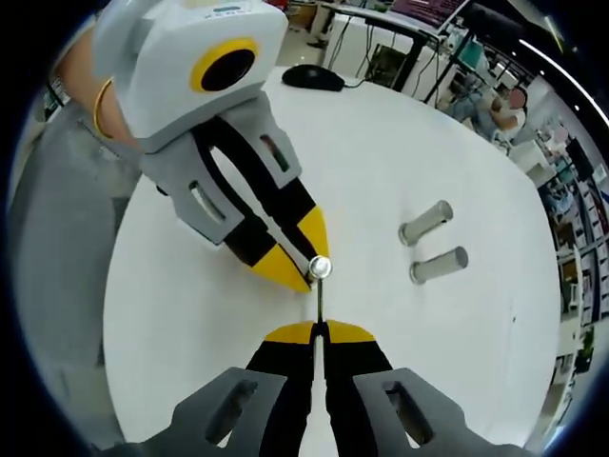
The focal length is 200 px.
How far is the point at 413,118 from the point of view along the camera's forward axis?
310 millimetres

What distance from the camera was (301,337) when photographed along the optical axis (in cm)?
8.8

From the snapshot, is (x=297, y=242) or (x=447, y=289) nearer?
(x=297, y=242)

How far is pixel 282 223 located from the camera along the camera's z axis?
0.401 ft

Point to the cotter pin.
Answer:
[321,298]

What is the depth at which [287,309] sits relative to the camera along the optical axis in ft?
0.520

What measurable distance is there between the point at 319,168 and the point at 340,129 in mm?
84

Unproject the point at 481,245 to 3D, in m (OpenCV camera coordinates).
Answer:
(0.251, 0.019, 0.226)

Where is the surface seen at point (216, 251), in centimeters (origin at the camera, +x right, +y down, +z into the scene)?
(-8.7, 1.7, 16.5)

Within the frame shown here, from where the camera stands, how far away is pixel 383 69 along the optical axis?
1582 millimetres

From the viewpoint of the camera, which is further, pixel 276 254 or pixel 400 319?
pixel 400 319

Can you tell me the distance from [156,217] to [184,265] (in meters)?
0.066

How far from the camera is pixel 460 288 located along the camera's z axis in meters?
0.193

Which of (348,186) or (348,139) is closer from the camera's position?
(348,186)

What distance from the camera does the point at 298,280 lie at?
12.3cm

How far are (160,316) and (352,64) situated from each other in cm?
192.0

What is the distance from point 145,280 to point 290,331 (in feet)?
0.518

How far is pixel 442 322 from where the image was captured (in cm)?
17.4
